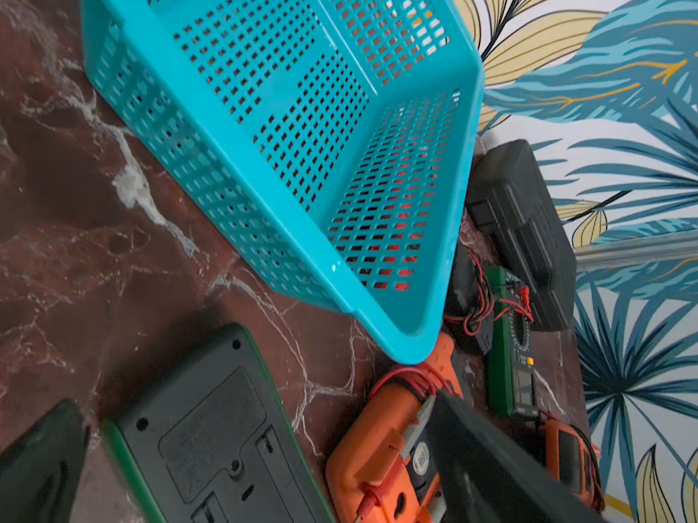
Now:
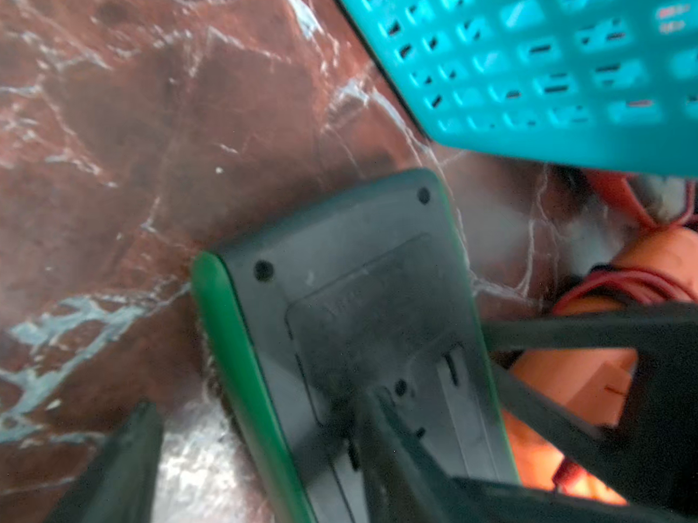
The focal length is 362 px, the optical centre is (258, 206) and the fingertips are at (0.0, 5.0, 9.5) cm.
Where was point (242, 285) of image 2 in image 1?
[130, 437]
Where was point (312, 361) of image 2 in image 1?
[177, 467]
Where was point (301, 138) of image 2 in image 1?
[187, 317]
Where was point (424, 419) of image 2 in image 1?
[253, 478]
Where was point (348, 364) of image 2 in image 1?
[199, 462]
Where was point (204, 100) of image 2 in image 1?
[128, 309]
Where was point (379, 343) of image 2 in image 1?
[218, 443]
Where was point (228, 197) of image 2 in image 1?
[142, 363]
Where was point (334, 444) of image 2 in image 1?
[196, 512]
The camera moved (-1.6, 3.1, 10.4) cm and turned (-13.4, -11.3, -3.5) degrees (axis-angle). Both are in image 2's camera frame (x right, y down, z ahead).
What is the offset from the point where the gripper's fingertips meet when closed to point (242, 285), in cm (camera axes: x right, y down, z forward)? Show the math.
Match in image 1: (130, 437)
Lens distortion: small, but non-square pixels can throw off triangulation
Depth by eye ≈ 9.1 cm
Right of the camera = (x − centre x) × depth / focal length = (242 − 258) × 9.1 / 362 = -0.4 cm
Down from the camera = (y − centre y) × depth / focal length = (285 − 206) × 9.1 / 362 = 2.0 cm
Offset = (right, down, depth) − fingertips = (-0.4, 2.0, 9.1) − (0.0, 5.0, 9.5) = (-0.4, -3.0, -0.4) cm
If I closed now, would that point be between the fingertips? no
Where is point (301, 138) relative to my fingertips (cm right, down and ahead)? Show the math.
Match in image 1: (187, 317)
Lens distortion: small, but non-square pixels can throw off triangulation
Depth by eye ≈ 13.0 cm
Right of the camera = (x − centre x) × depth / focal length = (301 − 258) × 13.0 / 362 = 1.5 cm
Down from the camera = (y − centre y) × depth / focal length = (138 − 206) × 13.0 / 362 = -2.4 cm
Offset = (right, down, depth) − fingertips = (1.5, -2.4, 13.0) − (0.0, 5.0, 9.5) = (1.5, -7.4, 3.5) cm
If I closed now, would that point be between the fingertips? no
